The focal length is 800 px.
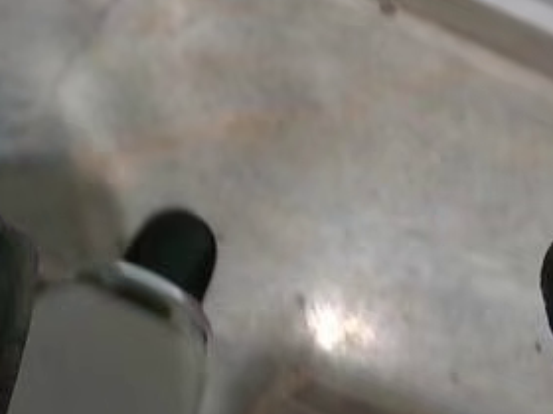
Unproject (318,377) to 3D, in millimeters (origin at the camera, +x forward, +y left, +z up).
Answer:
(629, -32, -134)

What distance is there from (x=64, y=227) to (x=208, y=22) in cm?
19.3

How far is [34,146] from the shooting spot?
0.601 m

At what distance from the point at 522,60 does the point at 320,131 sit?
0.529 feet

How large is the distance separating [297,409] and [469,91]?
280 mm

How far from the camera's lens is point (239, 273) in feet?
2.044

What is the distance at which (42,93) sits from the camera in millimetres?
598

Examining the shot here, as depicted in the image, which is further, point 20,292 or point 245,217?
point 245,217

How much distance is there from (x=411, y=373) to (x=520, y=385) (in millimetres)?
86

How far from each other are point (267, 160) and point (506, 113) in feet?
0.616

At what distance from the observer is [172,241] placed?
0.614 meters

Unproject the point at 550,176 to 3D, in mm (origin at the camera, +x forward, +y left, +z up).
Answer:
(634, -211, 24)

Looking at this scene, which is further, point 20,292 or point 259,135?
point 259,135

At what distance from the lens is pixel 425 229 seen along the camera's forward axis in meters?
0.628

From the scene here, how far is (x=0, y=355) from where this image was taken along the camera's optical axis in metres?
0.086

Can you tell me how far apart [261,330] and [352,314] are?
2.82 inches

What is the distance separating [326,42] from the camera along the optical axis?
0.615 metres

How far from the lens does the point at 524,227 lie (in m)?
0.635

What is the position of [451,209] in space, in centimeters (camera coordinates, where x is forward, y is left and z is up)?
(62.9, -13.4, -0.2)

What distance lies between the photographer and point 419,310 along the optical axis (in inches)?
24.83
